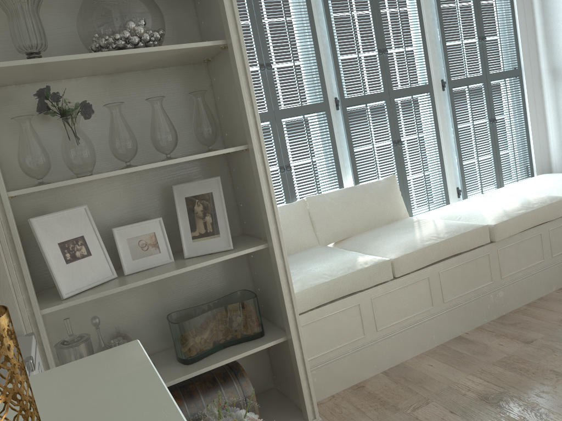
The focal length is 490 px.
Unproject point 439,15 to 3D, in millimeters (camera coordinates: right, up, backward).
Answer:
(1231, 1512, -3772)

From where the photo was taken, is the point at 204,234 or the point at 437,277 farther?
the point at 437,277

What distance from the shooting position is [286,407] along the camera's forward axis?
2206mm

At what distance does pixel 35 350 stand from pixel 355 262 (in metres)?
1.72

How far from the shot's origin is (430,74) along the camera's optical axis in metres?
3.76

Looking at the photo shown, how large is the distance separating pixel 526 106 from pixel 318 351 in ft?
9.98

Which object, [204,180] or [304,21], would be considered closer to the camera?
[204,180]

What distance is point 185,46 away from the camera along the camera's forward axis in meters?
1.80

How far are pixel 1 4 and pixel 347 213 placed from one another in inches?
90.3

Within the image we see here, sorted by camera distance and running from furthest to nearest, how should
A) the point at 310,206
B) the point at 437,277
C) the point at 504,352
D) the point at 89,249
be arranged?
1. the point at 310,206
2. the point at 437,277
3. the point at 504,352
4. the point at 89,249

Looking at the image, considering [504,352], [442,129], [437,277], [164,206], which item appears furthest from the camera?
[442,129]

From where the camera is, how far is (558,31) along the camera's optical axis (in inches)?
160

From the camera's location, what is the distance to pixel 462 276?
299 centimetres

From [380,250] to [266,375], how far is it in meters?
1.02

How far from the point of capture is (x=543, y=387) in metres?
2.31

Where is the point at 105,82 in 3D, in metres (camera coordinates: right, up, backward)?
(-0.72, 0.53, -2.00)

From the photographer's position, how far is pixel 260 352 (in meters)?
2.37

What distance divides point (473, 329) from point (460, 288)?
11.2 inches

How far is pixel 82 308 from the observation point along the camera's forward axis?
2005 millimetres

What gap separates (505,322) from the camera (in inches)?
120

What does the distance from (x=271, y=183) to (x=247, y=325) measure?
0.62m

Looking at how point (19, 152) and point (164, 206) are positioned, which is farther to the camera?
point (164, 206)

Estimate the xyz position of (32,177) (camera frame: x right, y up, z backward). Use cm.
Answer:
(-90, 12, -176)
